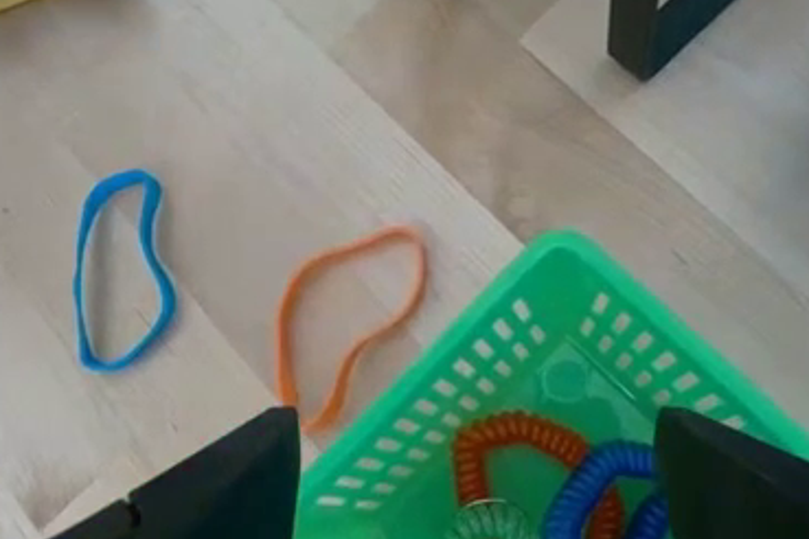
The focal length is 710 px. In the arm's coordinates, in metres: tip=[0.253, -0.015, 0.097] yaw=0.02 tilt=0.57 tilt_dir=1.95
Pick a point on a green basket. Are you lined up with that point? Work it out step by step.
Green basket: at (448, 397)
Where the gripper would land: (534, 442)
Error right in the picture ≈ -0.021 m
Error up in the picture ≈ 0.011 m
Picture right, in the arm's axes = (cos(yaw), sin(yaw)) = (cos(0.02), sin(0.02)) = (1.000, 0.020)
Picture up, in the arm's axes = (-sin(yaw), cos(yaw)) = (-0.020, 1.000)
Move = error right * picture right + error up * picture up = -0.021 * (1.000, 0.020) + 0.011 * (-0.020, 1.000) = (-0.021, 0.011) m
New position = tip + move = (0.253, -0.015) + (-0.021, 0.011) = (0.232, -0.004) m
Distance to move = sqrt((-0.021)^2 + 0.011^2) = 0.024 m
Lined up (within 0.02 m)? 0.024 >= 0.02, so no
